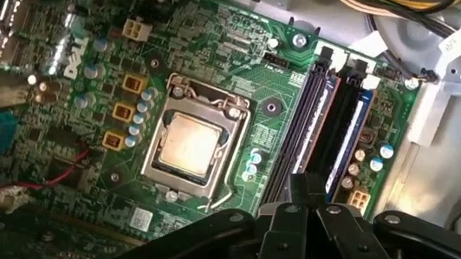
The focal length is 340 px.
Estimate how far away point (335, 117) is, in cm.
19.1
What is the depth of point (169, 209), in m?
0.211
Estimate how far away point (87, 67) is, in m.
0.196
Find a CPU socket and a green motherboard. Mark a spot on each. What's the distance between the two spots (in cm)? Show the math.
CPU socket: pixel (203, 123), depth ≈ 20.3 cm
Green motherboard: pixel (116, 45), depth ≈ 20.4 cm
Gap across the image ≈ 7.0 cm
Depth gap = 20.4 - 20.3 = 0.1 cm
Straight-line distance = √(gap across the image² + depth gap²) = √(7.0² + 0.1²) = 7.0 cm
